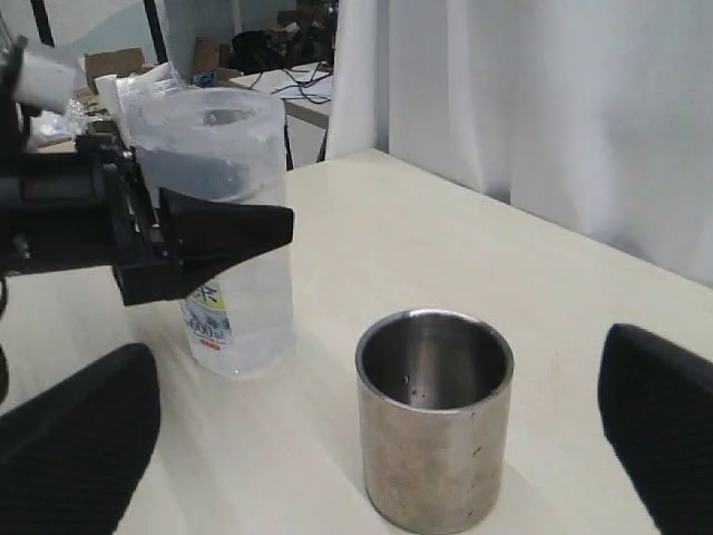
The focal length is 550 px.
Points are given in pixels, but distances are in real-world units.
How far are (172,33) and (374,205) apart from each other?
394.5 cm

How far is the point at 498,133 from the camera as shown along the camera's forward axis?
54.8 cm

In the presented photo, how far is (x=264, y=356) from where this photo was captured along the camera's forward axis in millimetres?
361

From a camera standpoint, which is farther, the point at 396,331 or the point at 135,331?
the point at 135,331

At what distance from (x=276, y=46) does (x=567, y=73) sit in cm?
395.8

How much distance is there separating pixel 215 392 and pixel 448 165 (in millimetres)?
380

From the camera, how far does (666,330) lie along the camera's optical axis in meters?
0.378

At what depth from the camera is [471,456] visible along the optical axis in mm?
231

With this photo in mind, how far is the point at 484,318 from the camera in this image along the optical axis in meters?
0.399

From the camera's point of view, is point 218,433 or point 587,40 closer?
point 218,433

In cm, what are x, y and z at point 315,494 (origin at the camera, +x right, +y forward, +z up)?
(-2.0, 27.8, -12.5)

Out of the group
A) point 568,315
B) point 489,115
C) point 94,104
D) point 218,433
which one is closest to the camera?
point 218,433

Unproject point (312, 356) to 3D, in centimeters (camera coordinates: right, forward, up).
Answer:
(-2.9, 37.1, -7.5)

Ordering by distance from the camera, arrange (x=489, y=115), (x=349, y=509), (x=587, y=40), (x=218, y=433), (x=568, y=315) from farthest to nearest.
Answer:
(x=489, y=115), (x=587, y=40), (x=568, y=315), (x=218, y=433), (x=349, y=509)

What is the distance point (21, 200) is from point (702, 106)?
42.8 centimetres

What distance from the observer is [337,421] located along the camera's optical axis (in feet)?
1.048

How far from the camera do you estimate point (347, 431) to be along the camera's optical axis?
312 millimetres

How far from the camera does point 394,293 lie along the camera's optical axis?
1.420 ft

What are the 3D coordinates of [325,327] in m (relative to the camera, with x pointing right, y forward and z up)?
(-0.022, 0.398, -0.060)

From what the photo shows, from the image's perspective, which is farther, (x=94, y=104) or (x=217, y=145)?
(x=94, y=104)

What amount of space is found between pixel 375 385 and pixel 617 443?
17.5cm

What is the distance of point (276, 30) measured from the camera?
13.603ft

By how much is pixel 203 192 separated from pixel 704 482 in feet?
0.835
